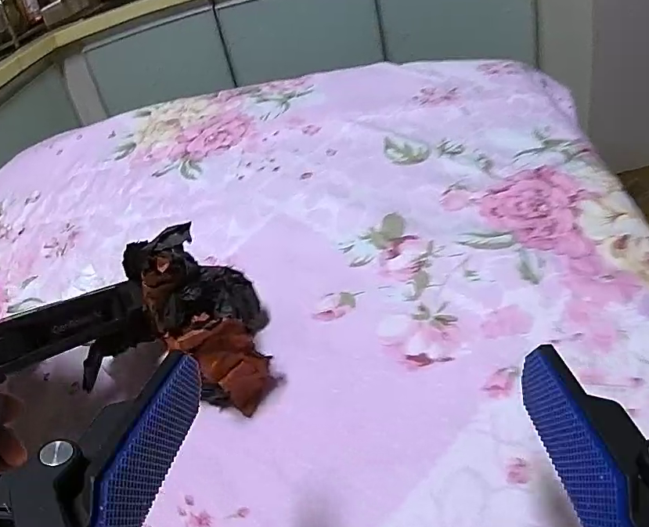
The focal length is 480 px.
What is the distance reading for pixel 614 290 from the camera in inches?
7.99

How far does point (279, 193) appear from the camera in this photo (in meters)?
0.333

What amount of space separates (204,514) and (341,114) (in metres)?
0.330

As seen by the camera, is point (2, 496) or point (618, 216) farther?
point (618, 216)

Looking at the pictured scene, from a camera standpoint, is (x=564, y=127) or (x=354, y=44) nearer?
(x=564, y=127)

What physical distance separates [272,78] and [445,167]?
0.868 m

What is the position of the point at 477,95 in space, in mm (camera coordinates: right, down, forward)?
(136, -150, 396)

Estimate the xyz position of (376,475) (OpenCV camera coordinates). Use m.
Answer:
(0.019, 0.083, 0.175)

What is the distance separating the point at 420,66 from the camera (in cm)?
46.8

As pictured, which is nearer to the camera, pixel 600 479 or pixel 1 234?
pixel 600 479

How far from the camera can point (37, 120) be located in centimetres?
93.8

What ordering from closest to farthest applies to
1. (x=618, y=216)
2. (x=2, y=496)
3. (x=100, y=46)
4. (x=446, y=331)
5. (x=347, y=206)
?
(x=2, y=496)
(x=446, y=331)
(x=618, y=216)
(x=347, y=206)
(x=100, y=46)

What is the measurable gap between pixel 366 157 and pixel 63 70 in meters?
1.070

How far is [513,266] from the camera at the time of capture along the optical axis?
230mm

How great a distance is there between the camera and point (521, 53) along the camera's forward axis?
1.020 metres

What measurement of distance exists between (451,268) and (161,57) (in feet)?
3.392

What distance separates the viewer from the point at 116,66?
3.407 feet

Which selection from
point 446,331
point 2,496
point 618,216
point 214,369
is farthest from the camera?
point 618,216

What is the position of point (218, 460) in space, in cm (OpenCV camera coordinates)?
(-4.8, 8.7, 19.7)

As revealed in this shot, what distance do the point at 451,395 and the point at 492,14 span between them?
1044mm

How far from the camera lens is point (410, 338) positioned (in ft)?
0.724

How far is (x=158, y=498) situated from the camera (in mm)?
186

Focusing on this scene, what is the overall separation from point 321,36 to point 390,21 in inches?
6.31
